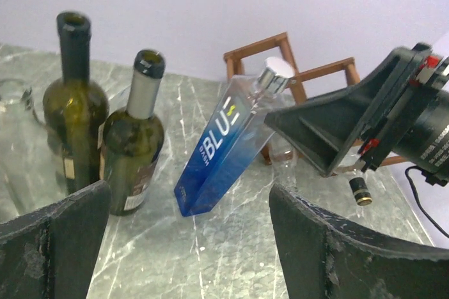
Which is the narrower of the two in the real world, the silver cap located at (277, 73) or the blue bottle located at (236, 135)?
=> silver cap
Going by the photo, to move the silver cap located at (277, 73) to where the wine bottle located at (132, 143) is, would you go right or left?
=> left
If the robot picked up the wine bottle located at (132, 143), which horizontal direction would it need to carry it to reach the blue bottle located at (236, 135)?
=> right
